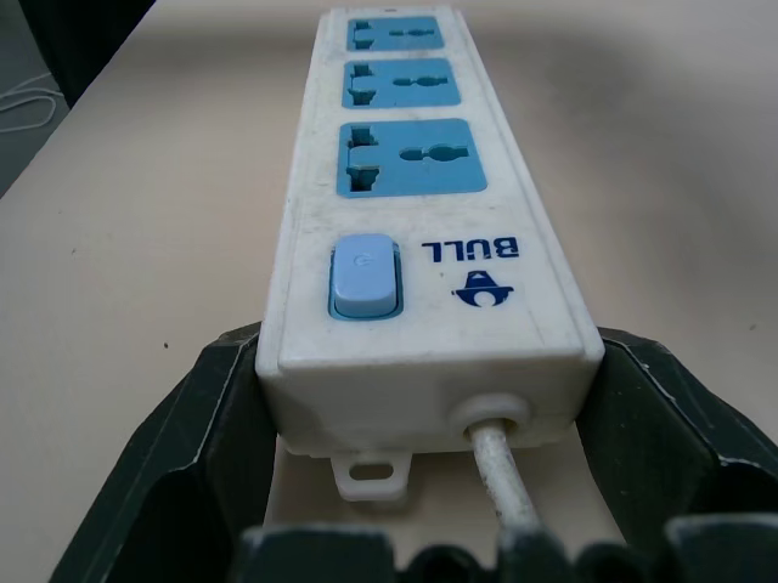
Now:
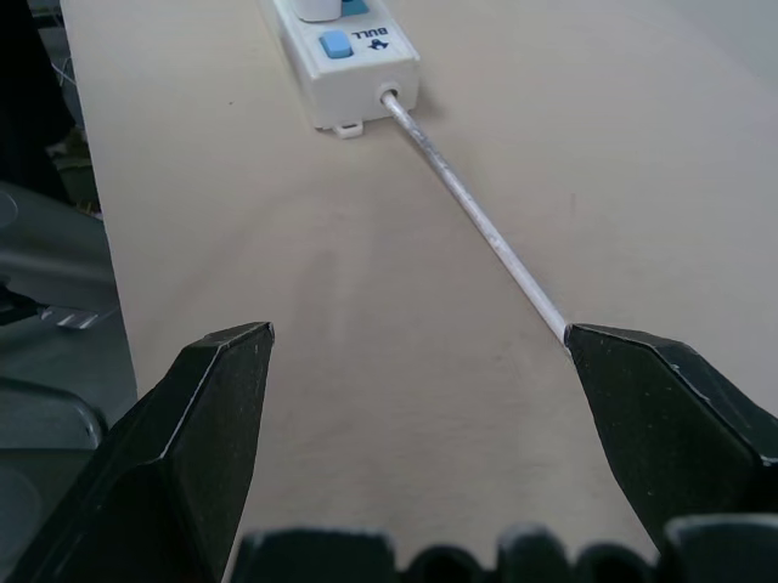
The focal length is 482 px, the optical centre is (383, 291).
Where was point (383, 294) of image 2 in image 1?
out of view
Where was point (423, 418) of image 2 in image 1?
out of view
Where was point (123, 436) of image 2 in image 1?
on the gripper
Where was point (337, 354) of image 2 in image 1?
out of view
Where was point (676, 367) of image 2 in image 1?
on the gripper
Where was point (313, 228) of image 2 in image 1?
out of view
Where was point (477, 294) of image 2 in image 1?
out of view
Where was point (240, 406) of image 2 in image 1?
on the gripper
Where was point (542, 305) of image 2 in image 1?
out of view
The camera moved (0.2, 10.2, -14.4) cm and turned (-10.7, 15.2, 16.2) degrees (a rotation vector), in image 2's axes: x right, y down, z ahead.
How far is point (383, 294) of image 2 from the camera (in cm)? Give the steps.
Same point in image 1: out of view, so can't triangulate
Depth by eye ≈ 20.4 cm
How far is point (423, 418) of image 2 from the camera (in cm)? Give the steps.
Same point in image 1: out of view, so can't triangulate
Depth by eye ≈ 17.1 cm
